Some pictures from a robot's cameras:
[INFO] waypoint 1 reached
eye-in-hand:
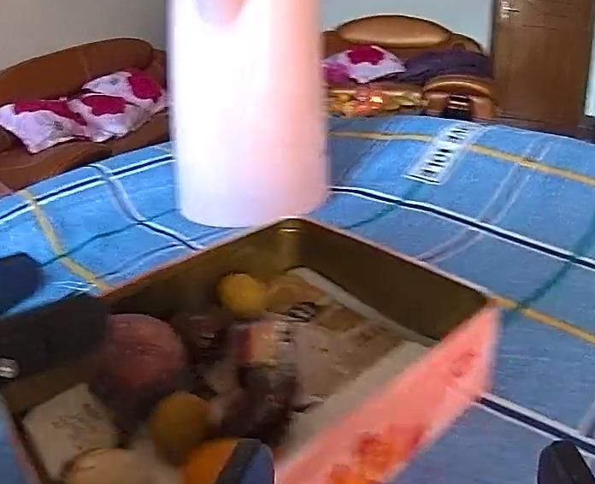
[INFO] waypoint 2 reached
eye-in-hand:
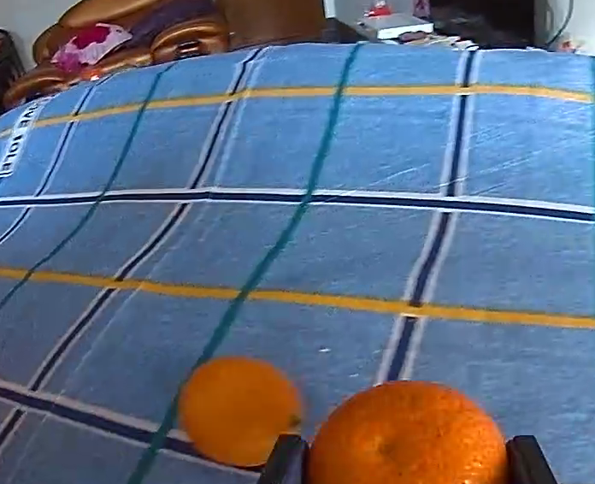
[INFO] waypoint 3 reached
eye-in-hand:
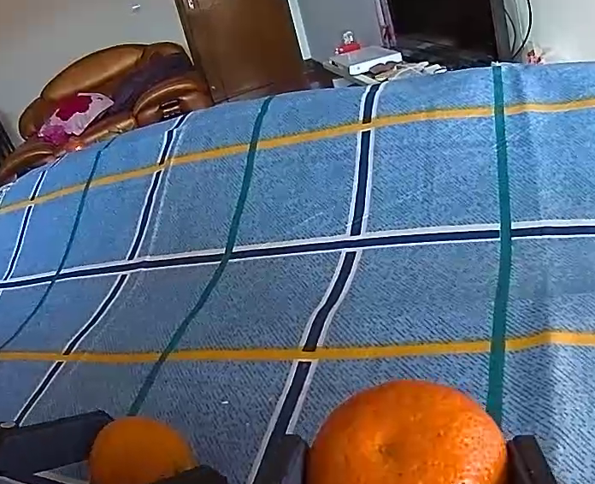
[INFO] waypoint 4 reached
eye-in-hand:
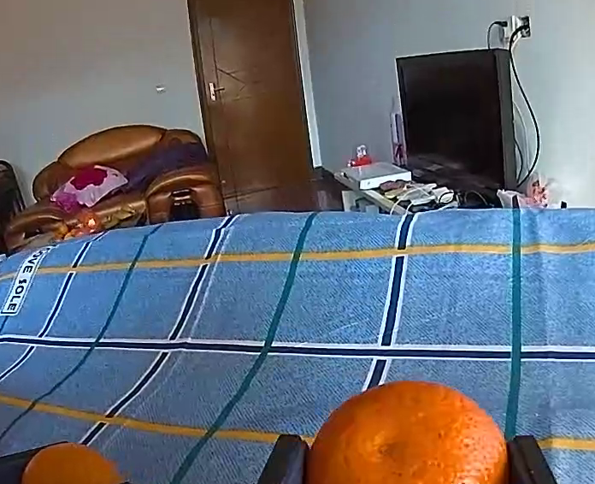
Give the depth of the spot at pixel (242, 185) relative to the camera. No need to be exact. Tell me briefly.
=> 456 centimeters, roughly.
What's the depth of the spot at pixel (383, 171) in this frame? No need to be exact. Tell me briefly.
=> Estimated at 229 centimeters.
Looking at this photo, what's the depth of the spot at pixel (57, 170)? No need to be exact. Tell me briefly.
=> The camera is 367 centimeters from the spot at pixel (57, 170).
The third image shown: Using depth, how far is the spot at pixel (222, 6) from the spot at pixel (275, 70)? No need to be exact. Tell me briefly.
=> Somewhere around 73 centimeters.
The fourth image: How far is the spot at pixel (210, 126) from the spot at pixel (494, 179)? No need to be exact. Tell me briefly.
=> Around 325 centimeters.
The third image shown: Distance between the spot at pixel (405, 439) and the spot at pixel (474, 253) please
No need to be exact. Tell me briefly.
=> About 16 centimeters, straight-line.
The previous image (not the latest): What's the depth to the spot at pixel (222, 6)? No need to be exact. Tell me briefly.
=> About 406 centimeters.
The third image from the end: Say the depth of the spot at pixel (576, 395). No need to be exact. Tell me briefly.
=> Approximately 15 centimeters.
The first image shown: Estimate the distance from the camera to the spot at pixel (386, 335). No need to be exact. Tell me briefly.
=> I'd estimate 28 centimeters.
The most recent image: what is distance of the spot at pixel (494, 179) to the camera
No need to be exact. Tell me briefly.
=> 154 centimeters or so.
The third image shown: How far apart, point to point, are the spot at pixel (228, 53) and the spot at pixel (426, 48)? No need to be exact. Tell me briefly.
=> That's roughly 278 centimeters.
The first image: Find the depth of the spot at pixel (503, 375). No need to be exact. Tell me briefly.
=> Looks like 24 centimeters.
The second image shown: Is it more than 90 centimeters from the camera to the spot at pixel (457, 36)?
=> yes
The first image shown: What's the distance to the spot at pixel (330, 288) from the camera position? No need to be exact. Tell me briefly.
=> 32 centimeters from the camera.
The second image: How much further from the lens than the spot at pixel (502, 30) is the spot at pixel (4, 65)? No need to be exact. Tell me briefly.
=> Close to 191 centimeters.
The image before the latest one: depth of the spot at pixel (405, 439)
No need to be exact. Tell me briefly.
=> The spot at pixel (405, 439) sits about 10 centimeters away.
